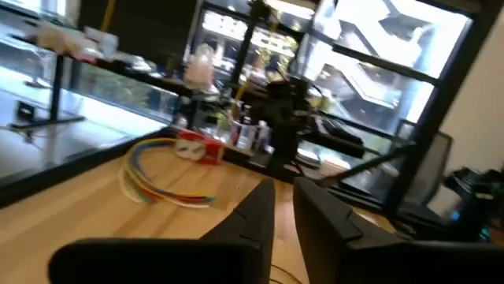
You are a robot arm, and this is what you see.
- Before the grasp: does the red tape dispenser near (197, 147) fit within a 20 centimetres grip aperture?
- yes
